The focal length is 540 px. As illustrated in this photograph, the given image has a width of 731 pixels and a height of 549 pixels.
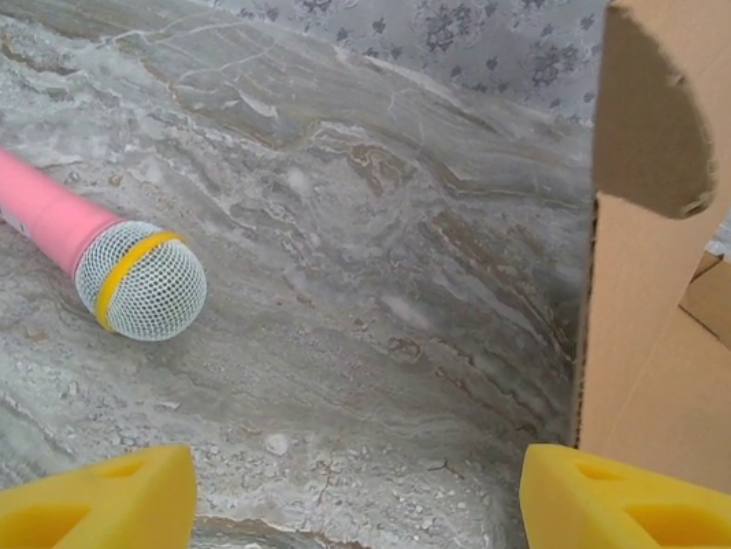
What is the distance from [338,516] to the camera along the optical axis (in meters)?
0.247

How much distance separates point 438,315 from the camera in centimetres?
33.5

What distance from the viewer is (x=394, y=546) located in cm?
24.9

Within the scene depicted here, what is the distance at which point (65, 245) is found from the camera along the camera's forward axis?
0.757ft

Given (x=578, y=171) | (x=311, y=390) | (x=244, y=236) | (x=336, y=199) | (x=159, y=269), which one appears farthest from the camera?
(x=578, y=171)

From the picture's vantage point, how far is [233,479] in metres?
0.238

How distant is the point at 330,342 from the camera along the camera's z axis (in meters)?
0.295

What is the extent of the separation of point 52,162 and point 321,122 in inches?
7.10

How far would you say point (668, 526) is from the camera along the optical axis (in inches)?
2.82

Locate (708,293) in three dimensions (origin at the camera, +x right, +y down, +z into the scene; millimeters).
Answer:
(257, 14, 406)

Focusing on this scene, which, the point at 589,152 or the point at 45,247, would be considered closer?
the point at 45,247

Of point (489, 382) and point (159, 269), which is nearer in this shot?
point (159, 269)

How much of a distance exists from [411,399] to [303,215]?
130mm

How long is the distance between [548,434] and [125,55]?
1.193ft

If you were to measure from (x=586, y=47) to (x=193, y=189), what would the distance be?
0.393 m

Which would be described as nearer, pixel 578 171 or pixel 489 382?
pixel 489 382

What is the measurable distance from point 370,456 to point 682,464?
0.199m

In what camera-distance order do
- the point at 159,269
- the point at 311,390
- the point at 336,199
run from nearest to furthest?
the point at 159,269
the point at 311,390
the point at 336,199

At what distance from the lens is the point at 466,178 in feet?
1.382

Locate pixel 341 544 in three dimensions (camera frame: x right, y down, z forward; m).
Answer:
(-0.011, 0.122, 0.241)

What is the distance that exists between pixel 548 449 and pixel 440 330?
244 millimetres

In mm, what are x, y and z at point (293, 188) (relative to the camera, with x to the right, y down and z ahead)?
(-47, -56, 347)

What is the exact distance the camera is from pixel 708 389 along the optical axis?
0.376m
